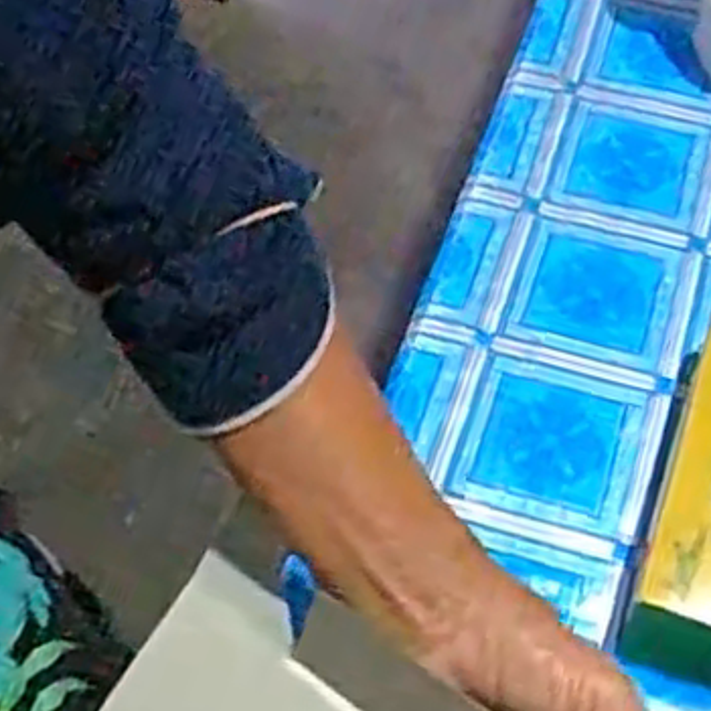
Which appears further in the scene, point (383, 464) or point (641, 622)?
point (641, 622)

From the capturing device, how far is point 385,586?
1.390ft

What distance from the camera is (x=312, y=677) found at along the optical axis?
45.9 centimetres

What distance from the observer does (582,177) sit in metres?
0.713

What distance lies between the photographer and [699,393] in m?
0.577

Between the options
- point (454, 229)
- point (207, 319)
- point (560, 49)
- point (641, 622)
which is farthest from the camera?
point (560, 49)

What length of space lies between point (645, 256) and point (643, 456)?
0.409ft

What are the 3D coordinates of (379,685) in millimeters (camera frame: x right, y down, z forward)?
(10, 116, 450)

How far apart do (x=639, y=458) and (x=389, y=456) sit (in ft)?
0.777

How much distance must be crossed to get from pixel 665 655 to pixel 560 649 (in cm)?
13.6

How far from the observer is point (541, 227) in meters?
0.686

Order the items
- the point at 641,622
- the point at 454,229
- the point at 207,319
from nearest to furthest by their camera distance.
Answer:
1. the point at 207,319
2. the point at 641,622
3. the point at 454,229

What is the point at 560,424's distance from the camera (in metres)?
0.628

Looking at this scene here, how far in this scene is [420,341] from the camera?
66.5 centimetres

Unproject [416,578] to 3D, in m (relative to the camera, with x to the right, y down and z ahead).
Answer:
(0.022, 0.075, 0.422)

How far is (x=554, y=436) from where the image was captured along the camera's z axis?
0.625 metres

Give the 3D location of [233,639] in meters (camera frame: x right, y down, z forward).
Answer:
(-0.043, 0.102, 0.466)

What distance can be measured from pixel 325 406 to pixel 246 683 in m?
0.119

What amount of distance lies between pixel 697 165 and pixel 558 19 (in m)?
0.149

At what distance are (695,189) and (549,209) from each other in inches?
3.57

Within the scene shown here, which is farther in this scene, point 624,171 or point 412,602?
point 624,171

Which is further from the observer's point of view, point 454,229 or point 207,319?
point 454,229

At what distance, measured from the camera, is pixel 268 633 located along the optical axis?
0.464 m
